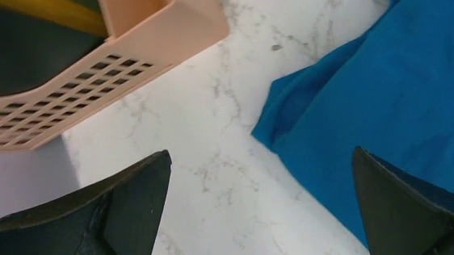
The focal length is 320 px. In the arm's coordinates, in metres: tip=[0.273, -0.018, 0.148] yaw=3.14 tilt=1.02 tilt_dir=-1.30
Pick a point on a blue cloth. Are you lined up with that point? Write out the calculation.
Blue cloth: pixel (418, 92)
Going straight down, the gripper lands at: (311, 151)
Offset right in the picture: about 0.074 m
Offset up in the picture: about 0.040 m
Picture right, in the arm's axes = (cos(yaw), sin(yaw)) = (cos(3.14), sin(3.14)) = (-1.000, 0.002)
Picture up, in the arm's axes = (-sin(yaw), cos(yaw)) = (-0.002, -1.000)
Move = offset right * picture right + offset up * picture up = 0.074 * (-1.000, 0.002) + 0.040 * (-0.002, -1.000) = (-0.074, -0.040) m
Target = tip + move = (0.273, -0.018) + (-0.074, -0.040) = (0.199, -0.058) m
Distance to move = sqrt((-0.074)^2 + (-0.040)^2) = 0.084 m
Lined up (within 0.02 m)? 0.084 >= 0.02, so no
